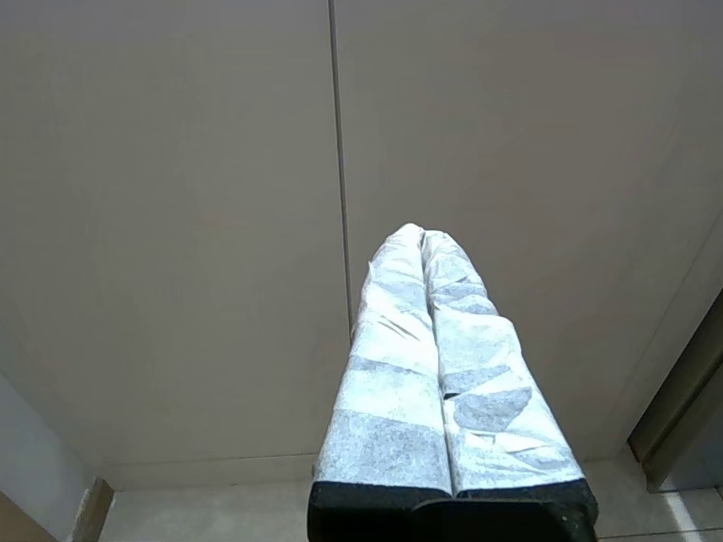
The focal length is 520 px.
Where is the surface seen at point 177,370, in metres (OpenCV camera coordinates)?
(-0.321, 0.174, 0.917)

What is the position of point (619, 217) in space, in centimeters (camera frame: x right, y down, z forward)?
(36.2, -7.5, 71.8)

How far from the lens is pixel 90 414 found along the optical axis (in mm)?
998

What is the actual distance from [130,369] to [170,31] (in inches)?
23.27

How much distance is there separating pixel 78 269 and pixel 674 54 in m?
0.817

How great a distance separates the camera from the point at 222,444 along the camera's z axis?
1083 mm

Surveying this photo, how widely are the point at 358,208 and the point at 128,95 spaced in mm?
301

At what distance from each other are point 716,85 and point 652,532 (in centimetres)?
90.3

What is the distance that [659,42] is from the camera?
1.854ft

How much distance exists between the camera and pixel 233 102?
59.7 centimetres

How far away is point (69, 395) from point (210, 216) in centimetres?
51.3

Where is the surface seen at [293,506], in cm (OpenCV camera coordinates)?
(-14.6, 50.9, 111.9)

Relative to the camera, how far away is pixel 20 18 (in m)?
0.535

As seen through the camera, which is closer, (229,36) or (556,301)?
(229,36)

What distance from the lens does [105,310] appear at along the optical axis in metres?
0.813

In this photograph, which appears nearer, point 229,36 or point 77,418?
point 229,36

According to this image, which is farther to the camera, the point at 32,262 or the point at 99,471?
the point at 99,471

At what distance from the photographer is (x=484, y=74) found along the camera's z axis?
0.585 m

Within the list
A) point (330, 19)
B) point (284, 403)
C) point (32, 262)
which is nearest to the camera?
point (330, 19)

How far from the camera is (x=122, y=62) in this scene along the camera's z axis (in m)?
0.565

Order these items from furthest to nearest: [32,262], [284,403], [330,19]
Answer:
[284,403], [32,262], [330,19]

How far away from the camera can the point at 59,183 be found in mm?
662

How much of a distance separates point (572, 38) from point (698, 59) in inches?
5.97
